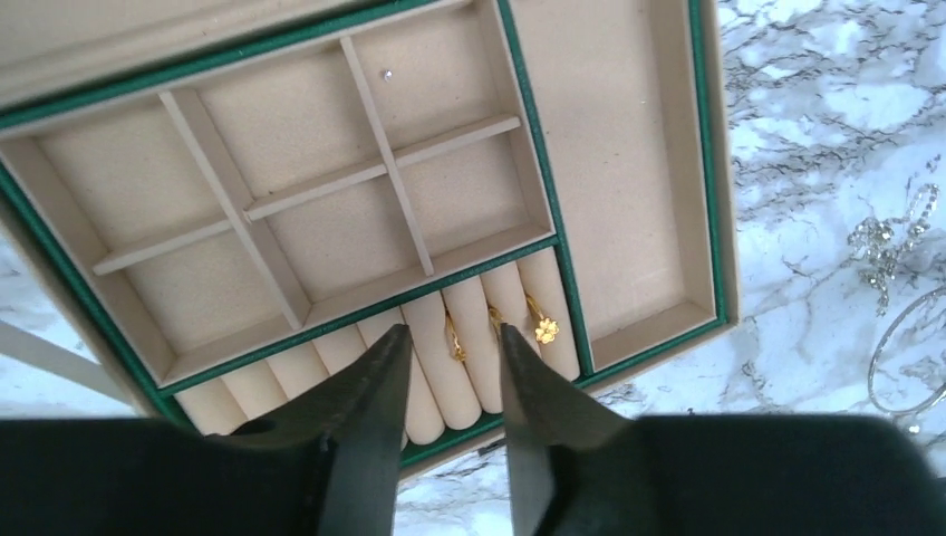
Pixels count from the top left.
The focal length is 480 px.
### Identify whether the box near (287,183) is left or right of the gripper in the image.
Left.

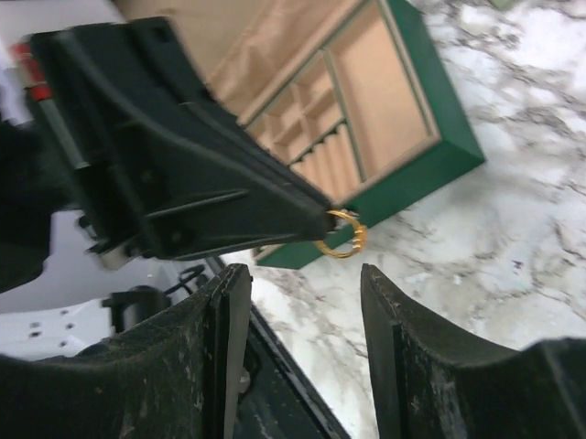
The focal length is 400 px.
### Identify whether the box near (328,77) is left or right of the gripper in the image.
Right.

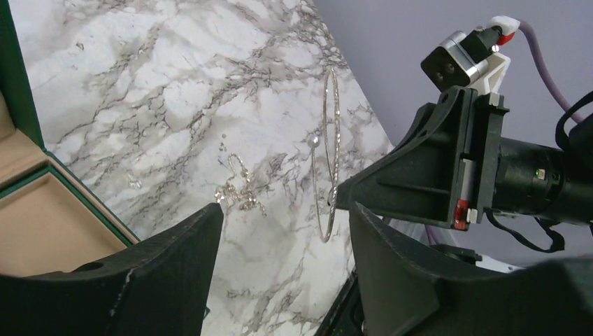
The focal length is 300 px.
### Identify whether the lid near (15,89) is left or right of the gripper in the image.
Left.

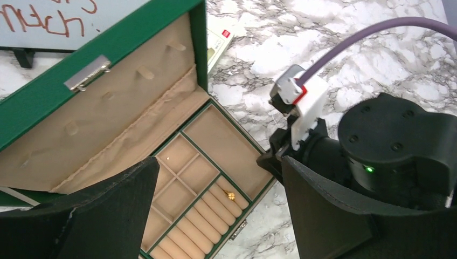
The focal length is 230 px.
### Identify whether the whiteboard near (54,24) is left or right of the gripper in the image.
Left.

